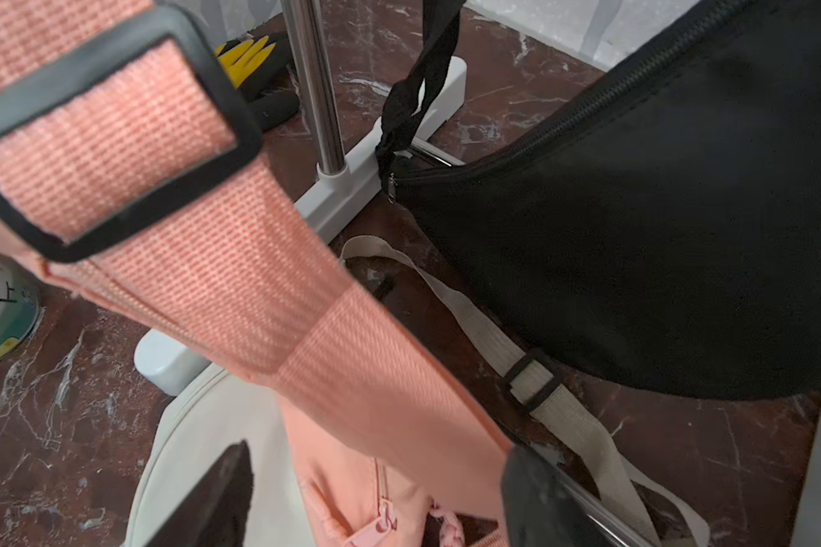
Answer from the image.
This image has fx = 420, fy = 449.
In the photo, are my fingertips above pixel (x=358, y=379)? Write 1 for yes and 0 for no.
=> 0
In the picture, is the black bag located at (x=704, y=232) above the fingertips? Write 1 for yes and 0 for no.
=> 1
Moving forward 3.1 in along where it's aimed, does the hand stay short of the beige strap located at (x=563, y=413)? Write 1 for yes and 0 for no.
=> 1
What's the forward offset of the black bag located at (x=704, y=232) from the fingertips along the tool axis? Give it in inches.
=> 3.2 in
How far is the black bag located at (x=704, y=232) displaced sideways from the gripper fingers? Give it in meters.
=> right 0.127 m
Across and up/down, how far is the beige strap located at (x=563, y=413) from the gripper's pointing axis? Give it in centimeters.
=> right 13.0 cm, down 15.2 cm
